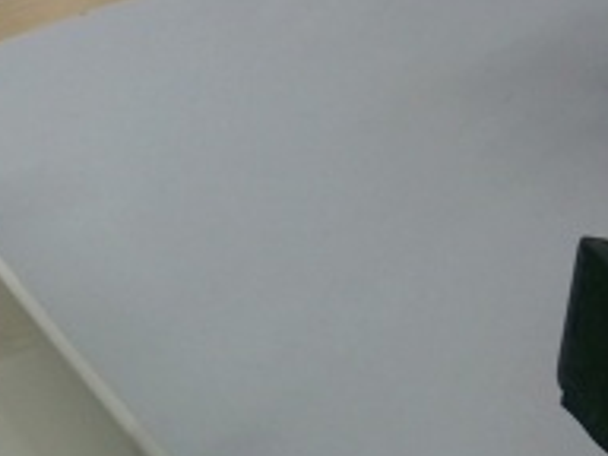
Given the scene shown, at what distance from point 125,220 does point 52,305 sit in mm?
55

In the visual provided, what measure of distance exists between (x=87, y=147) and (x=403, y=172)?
0.512 ft

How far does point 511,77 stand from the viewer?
42.5cm

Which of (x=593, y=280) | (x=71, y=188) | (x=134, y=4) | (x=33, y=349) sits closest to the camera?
(x=593, y=280)

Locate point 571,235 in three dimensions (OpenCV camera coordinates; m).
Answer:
(0.120, 0.003, 0.329)

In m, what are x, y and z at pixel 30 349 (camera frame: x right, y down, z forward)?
(-0.063, 0.028, 0.153)

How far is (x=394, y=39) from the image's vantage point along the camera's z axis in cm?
44.1

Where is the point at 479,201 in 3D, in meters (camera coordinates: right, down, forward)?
(0.081, -0.013, 0.337)

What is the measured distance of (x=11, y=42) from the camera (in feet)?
1.28

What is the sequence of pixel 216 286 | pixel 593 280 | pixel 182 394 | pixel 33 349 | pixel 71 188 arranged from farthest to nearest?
pixel 71 188 > pixel 216 286 > pixel 182 394 > pixel 33 349 > pixel 593 280

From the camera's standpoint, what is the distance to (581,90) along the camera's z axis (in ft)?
1.39

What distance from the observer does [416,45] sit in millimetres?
440

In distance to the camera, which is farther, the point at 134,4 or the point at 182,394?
the point at 134,4

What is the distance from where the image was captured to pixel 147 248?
284 millimetres

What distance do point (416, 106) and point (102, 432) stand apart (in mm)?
296

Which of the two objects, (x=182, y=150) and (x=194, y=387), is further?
(x=182, y=150)

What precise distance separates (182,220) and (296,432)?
0.11 m

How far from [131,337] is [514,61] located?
30.4 centimetres

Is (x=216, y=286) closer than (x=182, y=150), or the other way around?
(x=216, y=286)

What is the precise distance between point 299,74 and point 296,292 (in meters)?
0.17

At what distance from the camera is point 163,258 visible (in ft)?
0.92

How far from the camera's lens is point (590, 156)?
1.233 ft

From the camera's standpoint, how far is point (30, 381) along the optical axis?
0.17 m
